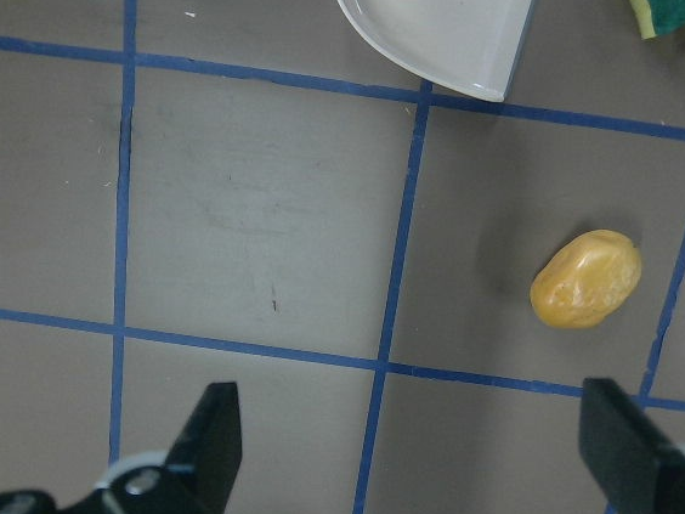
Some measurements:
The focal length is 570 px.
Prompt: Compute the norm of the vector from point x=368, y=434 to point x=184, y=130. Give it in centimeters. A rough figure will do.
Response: 32 centimeters.

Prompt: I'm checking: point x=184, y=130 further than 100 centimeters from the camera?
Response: No.

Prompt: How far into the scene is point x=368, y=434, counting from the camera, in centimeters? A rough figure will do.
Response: 53 centimeters.

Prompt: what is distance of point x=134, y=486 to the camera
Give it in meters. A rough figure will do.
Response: 0.10 meters.

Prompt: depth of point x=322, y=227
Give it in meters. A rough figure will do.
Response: 0.48 meters.

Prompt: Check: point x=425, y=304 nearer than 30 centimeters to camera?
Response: No.

